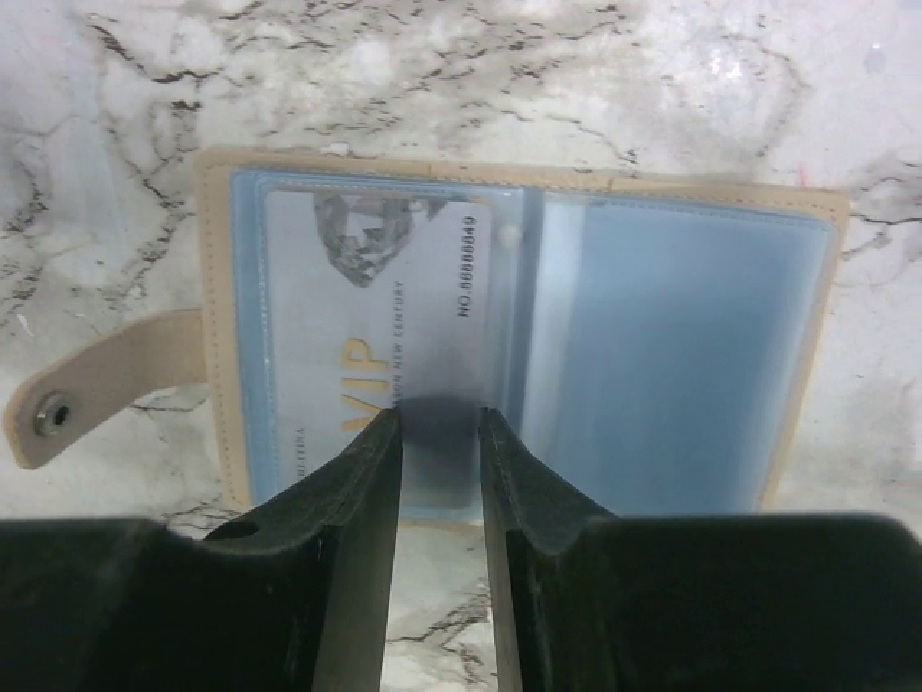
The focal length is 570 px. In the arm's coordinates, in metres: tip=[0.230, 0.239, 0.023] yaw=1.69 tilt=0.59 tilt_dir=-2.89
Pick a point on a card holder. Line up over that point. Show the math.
Card holder: at (636, 317)
Spot straight below the gripper: (442, 420)
Gap right in the image ≈ 0.047 m
Gap up in the image ≈ 0.030 m
Image right, in the arm's axes = (cos(yaw), sin(yaw)) = (cos(1.69), sin(1.69)) = (-0.119, 0.993)
Image up, in the arm's axes = (-sin(yaw), cos(yaw)) = (-0.993, -0.119)
Move = gap right × image right + gap up × image up = 0.047 × (-0.119, 0.993) + 0.030 × (-0.993, -0.119) = (-0.035, 0.043) m
Target = tip + move = (0.230, 0.239) + (-0.035, 0.043) = (0.195, 0.282) m
Distance to move = √((-0.035)² + 0.043²) = 0.055 m
Lined up before moving (within 0.02 m)? 0.055 ≥ 0.02, so no
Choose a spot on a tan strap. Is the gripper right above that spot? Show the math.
Tan strap: at (154, 353)
Spot straight below the gripper: (442, 420)
Gap right in the image ≈ -0.075 m
Gap up in the image ≈ 0.019 m
Image right, in the arm's axes = (cos(yaw), sin(yaw)) = (cos(1.69), sin(1.69)) = (-0.119, 0.993)
Image up, in the arm's axes = (-sin(yaw), cos(yaw)) = (-0.993, -0.119)
Move = gap right × image right + gap up × image up = -0.075 × (-0.119, 0.993) + 0.019 × (-0.993, -0.119) = (-0.010, -0.077) m
Target = tip + move = (0.230, 0.239) + (-0.010, -0.077) = (0.220, 0.162) m
Distance to move = √((-0.010)² + (-0.077)²) = 0.078 m
Lined up (within 0.02 m)? 0.078 ≥ 0.02, so no
